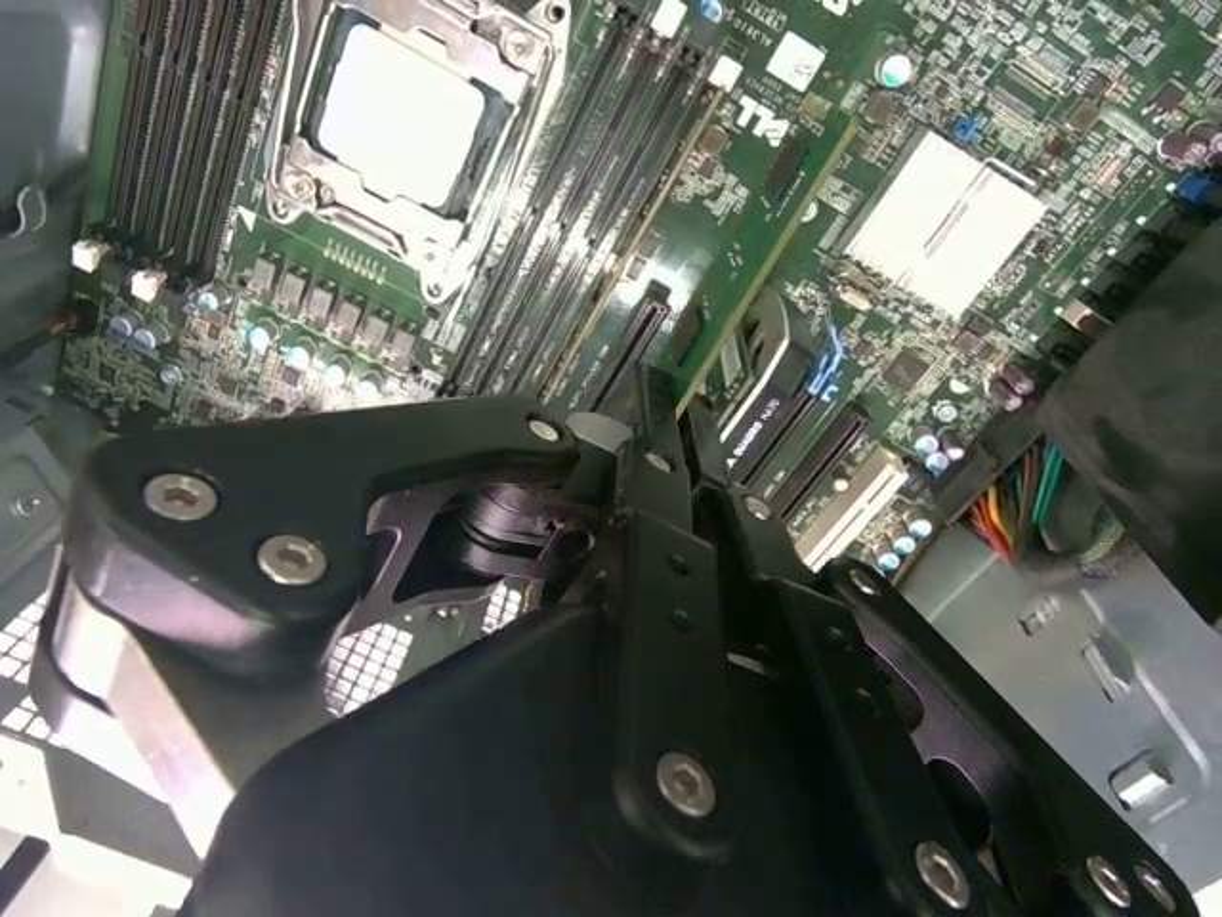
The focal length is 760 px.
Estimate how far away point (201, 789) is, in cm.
6.5
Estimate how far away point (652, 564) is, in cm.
9.3
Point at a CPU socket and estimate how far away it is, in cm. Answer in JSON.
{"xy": [430, 94], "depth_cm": 22.2}
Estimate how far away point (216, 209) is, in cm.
24.8
